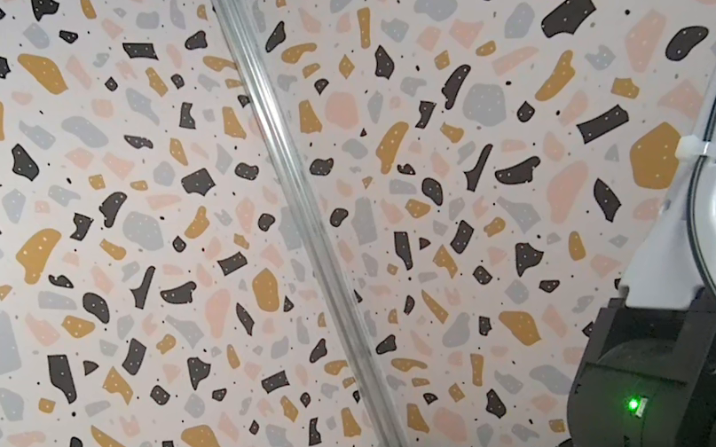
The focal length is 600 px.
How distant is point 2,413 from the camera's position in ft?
1.977

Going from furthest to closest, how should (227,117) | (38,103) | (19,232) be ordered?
(227,117)
(38,103)
(19,232)

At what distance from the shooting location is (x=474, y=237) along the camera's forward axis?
2.945ft

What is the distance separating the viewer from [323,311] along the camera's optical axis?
102.0cm

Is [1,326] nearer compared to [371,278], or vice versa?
[1,326]

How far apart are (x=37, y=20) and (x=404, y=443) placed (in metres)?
0.812

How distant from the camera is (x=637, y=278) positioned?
0.270m

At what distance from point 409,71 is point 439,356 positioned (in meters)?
0.398

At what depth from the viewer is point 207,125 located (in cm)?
94.4

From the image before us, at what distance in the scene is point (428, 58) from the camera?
2.936 ft

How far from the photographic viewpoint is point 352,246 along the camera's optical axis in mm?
1016

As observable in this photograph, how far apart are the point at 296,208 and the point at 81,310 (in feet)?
1.369

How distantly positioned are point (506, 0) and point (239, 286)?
19.47 inches

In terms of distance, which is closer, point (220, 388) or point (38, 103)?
point (38, 103)

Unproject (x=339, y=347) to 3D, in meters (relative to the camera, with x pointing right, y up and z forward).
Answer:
(-0.036, -0.204, 1.023)

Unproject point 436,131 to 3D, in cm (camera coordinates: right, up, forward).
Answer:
(10.3, 11.0, 90.3)

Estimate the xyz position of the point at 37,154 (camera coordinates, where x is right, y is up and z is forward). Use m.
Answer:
(-0.399, 0.078, 0.727)

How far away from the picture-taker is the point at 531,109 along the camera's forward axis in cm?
83.0

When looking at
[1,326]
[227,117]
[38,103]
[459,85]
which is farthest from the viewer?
[227,117]

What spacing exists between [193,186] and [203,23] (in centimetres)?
26.1

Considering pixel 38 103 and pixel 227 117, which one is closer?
pixel 38 103

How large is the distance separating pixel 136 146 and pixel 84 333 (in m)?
0.264

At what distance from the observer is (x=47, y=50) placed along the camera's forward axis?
0.782 meters
